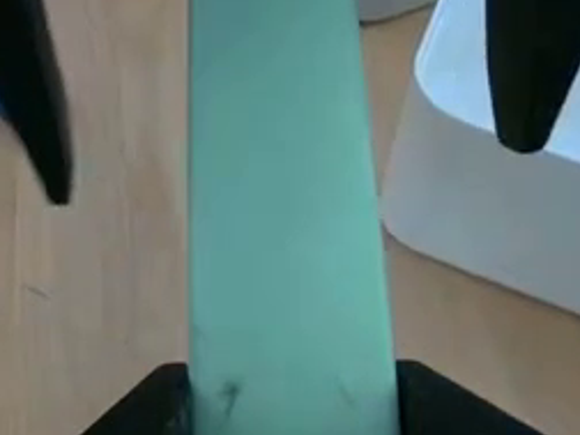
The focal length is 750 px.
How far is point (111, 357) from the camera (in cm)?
27.9
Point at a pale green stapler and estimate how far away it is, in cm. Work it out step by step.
Pixel: (281, 189)
Edges: (186, 221), (375, 209)
Apparent size = sqrt((375 - 186)**2 + (221 - 209)**2) = 189 px
Actual size ~ 2.7 cm
Distance from the camera = focal length * actual size / apparent size = 750 * 2.7 / 189 = 10.7 cm
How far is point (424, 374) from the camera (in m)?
0.100
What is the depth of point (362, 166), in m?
0.110
